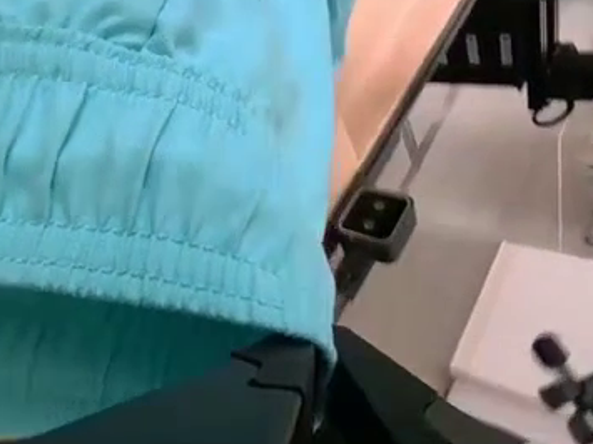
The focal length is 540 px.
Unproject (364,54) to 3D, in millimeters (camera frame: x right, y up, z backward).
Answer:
(50, 125, -417)

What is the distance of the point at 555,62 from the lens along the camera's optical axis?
2.451 feet

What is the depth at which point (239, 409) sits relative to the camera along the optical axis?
6.0 cm

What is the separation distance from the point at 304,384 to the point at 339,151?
348mm

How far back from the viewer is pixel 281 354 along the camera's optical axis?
0.085 m

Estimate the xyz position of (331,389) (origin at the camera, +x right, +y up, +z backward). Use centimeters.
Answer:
(0.5, -2.7, -8.6)

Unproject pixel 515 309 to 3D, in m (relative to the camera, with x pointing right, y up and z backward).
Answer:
(1.344, -0.546, -3.398)

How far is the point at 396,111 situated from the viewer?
1.567ft

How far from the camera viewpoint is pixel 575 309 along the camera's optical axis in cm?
331.4

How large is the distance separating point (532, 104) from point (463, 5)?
305mm

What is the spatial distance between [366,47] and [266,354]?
0.370 m

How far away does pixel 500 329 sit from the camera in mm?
3316

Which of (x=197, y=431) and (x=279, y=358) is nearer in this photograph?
(x=197, y=431)

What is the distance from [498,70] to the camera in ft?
2.515

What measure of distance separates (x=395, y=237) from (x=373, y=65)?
0.137m

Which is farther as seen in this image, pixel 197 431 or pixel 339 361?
pixel 339 361

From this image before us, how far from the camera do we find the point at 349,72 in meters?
0.404

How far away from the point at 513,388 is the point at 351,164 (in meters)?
3.037

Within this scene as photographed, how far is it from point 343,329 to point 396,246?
304mm

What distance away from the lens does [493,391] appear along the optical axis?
123.11 inches
